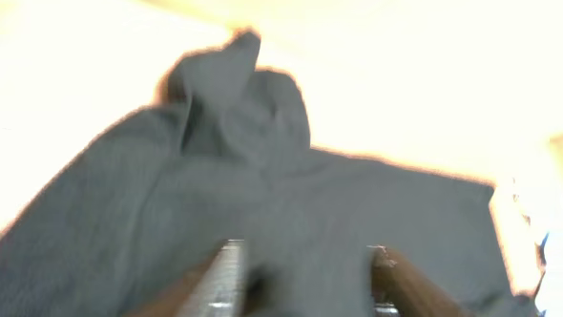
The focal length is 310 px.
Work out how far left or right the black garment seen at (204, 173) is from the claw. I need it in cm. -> left by 8.9
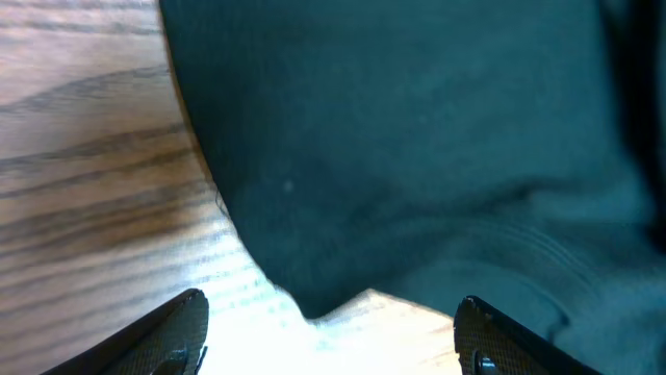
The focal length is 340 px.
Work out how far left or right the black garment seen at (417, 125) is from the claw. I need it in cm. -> right by 3.6
